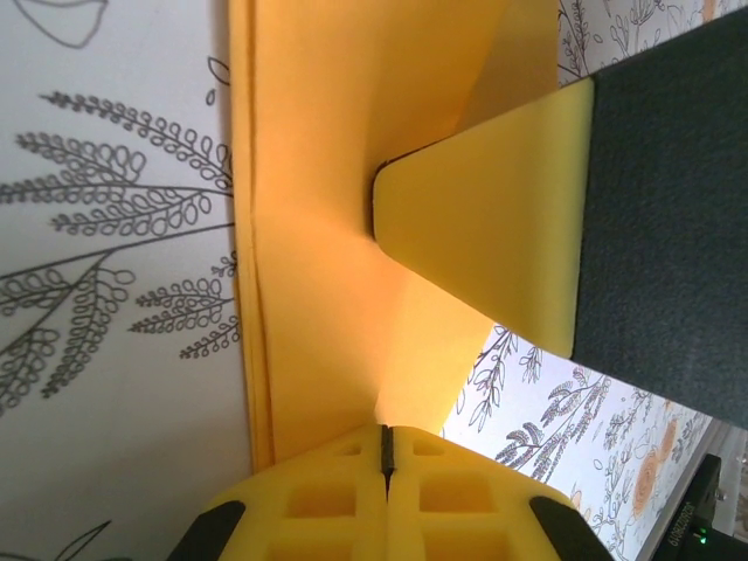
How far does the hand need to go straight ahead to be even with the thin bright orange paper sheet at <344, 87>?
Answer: roughly 0.013m
